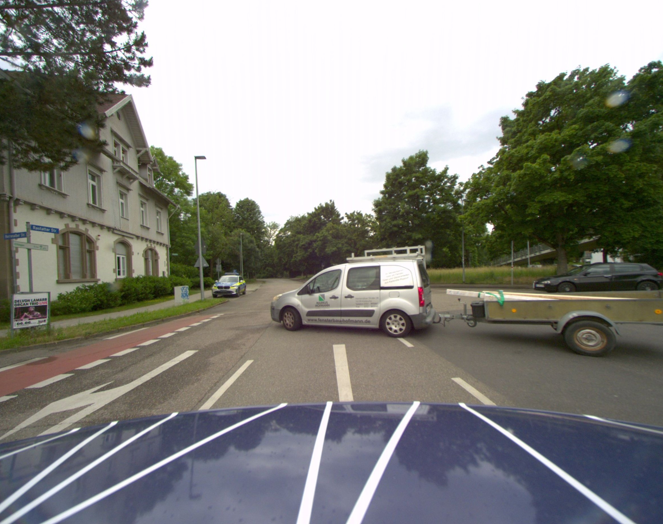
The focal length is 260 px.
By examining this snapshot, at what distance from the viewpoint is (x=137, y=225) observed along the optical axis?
19579 millimetres

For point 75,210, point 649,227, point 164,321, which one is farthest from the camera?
point 649,227

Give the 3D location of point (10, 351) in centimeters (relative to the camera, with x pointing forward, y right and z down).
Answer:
(591, -753, 211)

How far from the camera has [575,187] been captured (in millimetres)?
15660

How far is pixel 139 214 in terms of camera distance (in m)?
20.1

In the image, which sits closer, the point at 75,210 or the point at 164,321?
the point at 164,321

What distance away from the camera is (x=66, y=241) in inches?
503

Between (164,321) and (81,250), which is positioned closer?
(164,321)

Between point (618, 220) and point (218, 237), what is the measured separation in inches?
1555

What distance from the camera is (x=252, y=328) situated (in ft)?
25.6

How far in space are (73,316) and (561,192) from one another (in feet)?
83.6

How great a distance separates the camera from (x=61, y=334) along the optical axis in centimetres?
737

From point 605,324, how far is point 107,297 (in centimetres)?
1687

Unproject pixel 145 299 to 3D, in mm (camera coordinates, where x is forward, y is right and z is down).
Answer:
(15359, -11157, 2298)

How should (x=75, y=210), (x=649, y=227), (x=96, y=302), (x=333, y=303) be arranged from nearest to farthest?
(x=333, y=303)
(x=96, y=302)
(x=75, y=210)
(x=649, y=227)

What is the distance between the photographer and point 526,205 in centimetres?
1623

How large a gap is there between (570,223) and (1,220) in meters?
27.9

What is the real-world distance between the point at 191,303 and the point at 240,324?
915 cm

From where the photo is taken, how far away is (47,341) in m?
6.73

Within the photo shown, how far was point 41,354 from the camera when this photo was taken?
20.4 feet

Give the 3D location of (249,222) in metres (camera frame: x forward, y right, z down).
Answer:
(60.62, -19.07, -9.14)

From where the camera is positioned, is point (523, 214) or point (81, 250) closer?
point (81, 250)

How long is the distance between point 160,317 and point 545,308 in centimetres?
1170
